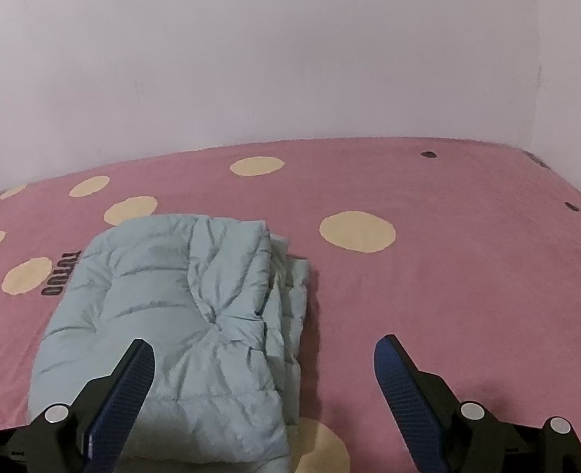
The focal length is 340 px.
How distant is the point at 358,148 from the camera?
768mm

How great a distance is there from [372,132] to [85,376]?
32.53 inches

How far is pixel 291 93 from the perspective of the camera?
2.563 feet

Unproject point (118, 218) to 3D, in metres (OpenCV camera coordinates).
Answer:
(-0.315, -0.037, 0.567)

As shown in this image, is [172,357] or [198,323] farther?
[198,323]

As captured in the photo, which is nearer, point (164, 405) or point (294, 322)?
point (164, 405)

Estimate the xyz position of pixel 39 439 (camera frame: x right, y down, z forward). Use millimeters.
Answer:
(-61, 50, 55)

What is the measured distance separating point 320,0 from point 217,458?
85.5cm

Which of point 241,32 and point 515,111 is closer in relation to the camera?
point 241,32

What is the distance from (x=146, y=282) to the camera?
0.290m

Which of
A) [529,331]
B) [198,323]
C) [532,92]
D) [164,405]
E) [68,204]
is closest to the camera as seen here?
[164,405]

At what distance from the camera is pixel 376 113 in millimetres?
812

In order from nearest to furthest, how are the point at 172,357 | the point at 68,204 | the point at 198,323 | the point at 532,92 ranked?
the point at 172,357, the point at 198,323, the point at 68,204, the point at 532,92

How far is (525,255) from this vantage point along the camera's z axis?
0.422 meters

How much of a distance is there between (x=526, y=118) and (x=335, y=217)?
2.598 ft

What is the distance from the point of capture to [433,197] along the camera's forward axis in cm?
56.9

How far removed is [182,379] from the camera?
20.2cm

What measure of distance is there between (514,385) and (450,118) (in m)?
0.763

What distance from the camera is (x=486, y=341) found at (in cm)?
30.9

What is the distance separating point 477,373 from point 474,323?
2.72 inches

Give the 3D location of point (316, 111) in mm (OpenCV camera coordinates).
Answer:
(68, -313, 806)

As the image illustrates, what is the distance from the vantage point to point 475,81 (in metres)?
0.760

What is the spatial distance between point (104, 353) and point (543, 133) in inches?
43.58
